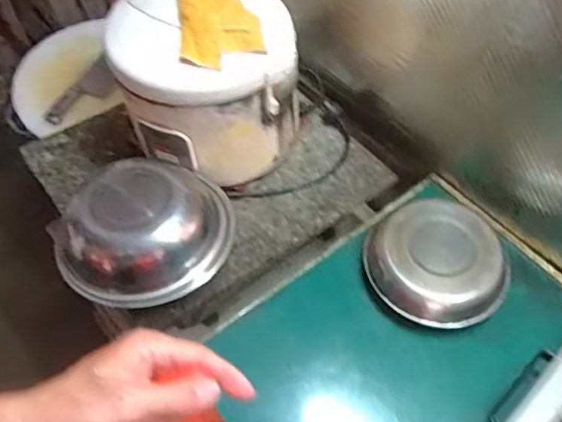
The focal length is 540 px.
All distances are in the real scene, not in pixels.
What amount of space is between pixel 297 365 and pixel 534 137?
50.4 centimetres

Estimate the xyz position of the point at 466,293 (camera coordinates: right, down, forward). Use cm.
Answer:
(24.9, 11.0, 68.8)

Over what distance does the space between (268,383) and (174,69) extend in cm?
41.0

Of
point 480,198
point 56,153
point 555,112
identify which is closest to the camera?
point 555,112

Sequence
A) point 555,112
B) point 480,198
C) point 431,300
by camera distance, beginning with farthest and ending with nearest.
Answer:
point 480,198, point 555,112, point 431,300

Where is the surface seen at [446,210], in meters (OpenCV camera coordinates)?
(0.240, -0.001, 0.752)

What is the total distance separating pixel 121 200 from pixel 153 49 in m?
0.196

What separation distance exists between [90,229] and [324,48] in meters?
0.543

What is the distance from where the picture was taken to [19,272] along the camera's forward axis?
1.823 meters

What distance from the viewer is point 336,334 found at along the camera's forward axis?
28.23 inches

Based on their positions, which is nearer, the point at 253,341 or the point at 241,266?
the point at 253,341

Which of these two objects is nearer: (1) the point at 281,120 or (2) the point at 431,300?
(2) the point at 431,300

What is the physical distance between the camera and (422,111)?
932 mm

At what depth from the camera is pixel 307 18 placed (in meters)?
1.011

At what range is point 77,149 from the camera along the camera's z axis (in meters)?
0.969

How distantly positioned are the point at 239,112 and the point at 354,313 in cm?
32.0

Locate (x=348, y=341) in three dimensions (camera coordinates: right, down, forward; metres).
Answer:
(0.092, 0.176, 0.712)

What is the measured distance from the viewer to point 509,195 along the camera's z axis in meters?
0.837

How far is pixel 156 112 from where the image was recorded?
30.33 inches

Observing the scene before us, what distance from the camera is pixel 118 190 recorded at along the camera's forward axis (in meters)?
0.721

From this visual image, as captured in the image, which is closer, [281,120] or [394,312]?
[394,312]

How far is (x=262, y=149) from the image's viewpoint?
83.6cm

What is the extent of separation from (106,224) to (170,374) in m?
0.352
